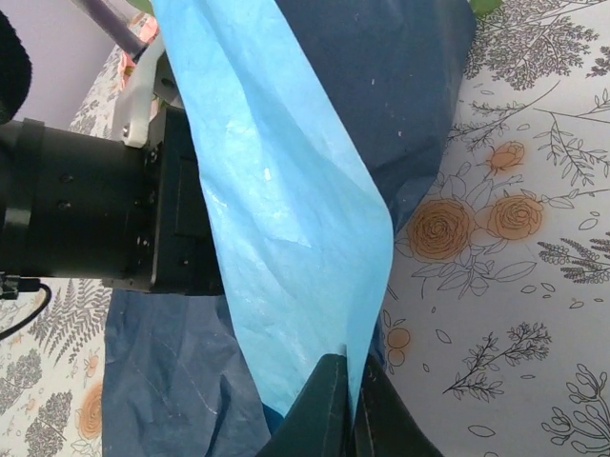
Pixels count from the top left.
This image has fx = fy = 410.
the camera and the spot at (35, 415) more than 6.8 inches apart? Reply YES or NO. YES.
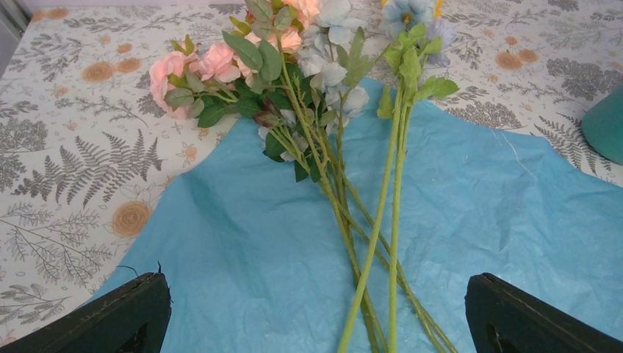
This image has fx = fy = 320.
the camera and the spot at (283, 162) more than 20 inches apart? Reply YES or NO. NO.
